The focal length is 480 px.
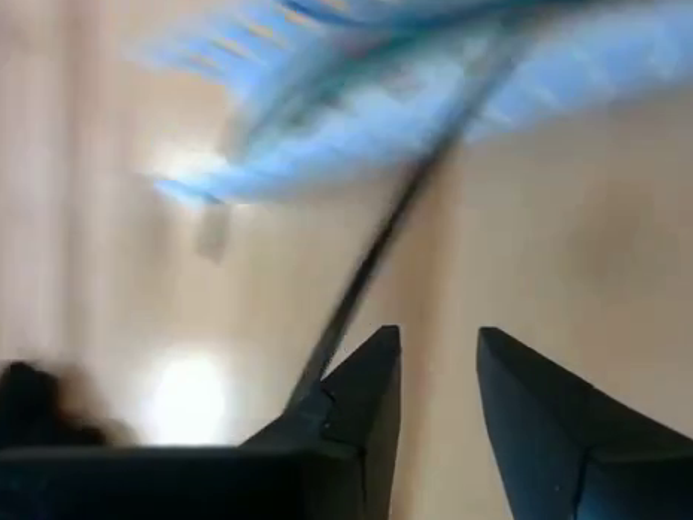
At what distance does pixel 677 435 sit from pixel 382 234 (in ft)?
0.46

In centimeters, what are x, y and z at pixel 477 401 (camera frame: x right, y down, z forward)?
(5.1, 5.5, 18.4)

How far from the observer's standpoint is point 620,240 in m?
0.15

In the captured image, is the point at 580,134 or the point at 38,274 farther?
the point at 38,274

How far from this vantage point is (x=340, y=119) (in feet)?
0.62

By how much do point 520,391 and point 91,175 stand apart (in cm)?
25.7

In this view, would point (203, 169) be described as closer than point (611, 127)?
No

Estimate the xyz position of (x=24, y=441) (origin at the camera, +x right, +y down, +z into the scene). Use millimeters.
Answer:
(-195, 111, 314)

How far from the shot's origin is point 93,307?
280 mm

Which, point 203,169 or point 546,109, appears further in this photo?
point 203,169

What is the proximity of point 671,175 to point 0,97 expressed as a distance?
34.3 centimetres

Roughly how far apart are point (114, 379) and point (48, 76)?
166 mm

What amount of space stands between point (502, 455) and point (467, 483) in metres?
0.12

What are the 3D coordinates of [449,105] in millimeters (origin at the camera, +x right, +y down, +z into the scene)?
(36, -54, 166)

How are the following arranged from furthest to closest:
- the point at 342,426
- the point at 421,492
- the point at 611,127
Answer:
the point at 421,492 > the point at 611,127 > the point at 342,426

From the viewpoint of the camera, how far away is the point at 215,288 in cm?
23.4

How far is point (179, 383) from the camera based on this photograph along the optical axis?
0.26 metres

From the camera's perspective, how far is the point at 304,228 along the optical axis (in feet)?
0.67

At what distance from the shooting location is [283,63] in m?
0.20

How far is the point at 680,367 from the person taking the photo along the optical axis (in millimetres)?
148

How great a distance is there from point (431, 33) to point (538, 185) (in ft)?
0.21

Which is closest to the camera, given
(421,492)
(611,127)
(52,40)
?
(611,127)

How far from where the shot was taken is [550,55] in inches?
5.81
